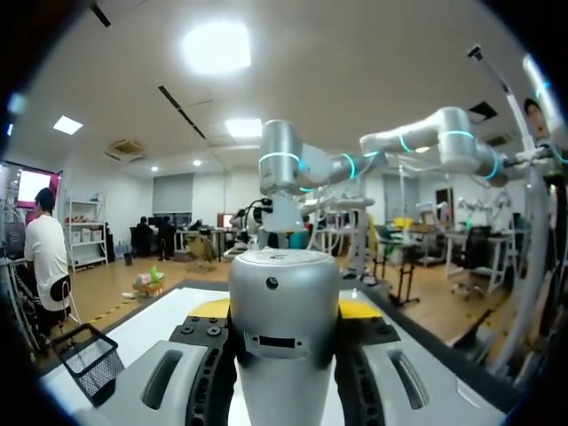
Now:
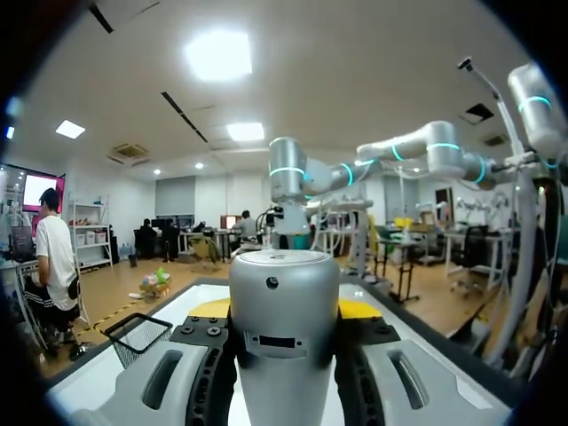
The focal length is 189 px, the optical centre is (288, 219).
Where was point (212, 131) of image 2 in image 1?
[210, 127]
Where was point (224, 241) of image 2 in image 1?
[221, 240]
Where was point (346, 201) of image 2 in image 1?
[346, 199]
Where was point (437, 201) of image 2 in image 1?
[438, 202]
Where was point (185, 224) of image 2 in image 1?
[181, 222]
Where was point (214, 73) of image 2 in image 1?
[211, 66]
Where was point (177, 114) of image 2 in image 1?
[174, 110]
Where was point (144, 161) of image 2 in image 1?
[141, 158]
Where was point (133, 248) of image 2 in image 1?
[129, 246]
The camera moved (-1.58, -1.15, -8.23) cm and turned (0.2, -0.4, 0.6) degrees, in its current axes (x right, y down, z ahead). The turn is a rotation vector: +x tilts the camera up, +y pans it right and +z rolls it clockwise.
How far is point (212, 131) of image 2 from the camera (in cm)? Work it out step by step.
Same point in image 1: (210, 127)
Lens distortion: too large to triangulate
Depth by eye ≈ 291.8 cm
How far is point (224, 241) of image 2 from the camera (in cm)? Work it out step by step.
Same point in image 1: (221, 240)
Lens distortion: small
Corrected for the turn = (221, 240) rotated by (-0.2, 0.4, -0.6) degrees = (223, 241)
Shift in x = 223 − 224 = -1 px, too small to triangulate
Depth by eye ≈ 447.0 cm
